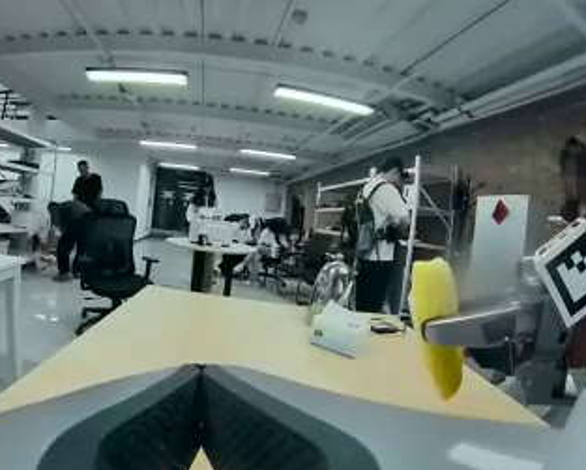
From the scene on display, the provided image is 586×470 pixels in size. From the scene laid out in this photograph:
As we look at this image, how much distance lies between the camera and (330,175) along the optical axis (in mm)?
5470

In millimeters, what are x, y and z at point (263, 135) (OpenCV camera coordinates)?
(-471, -1765, 4906)

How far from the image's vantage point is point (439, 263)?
1.003 ft

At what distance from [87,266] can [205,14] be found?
2420 mm

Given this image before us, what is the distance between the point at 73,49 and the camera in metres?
1.922

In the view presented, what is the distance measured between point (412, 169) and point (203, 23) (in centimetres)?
270.6

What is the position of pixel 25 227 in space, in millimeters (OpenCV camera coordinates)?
(-3278, -90, 2461)

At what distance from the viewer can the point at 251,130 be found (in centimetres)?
481.7

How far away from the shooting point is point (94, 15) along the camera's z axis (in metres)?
1.737

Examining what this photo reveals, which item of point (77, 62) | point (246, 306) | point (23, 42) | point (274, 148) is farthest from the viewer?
point (274, 148)

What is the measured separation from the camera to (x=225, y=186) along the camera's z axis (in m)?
5.168

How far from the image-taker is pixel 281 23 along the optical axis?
2.246m

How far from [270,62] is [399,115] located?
1952mm

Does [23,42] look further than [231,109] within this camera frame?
No

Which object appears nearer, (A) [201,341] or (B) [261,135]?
(A) [201,341]

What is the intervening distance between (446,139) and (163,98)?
4.019 m

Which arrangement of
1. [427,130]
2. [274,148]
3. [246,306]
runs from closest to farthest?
1. [246,306]
2. [427,130]
3. [274,148]

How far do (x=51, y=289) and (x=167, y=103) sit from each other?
3266 millimetres

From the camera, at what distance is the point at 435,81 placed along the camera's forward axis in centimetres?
311.9

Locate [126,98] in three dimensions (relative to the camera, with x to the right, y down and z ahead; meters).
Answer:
(-2.458, -2.203, 3.590)

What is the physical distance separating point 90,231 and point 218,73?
97.47 inches

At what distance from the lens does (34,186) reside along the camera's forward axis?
9.425 feet

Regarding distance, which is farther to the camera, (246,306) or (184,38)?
(184,38)
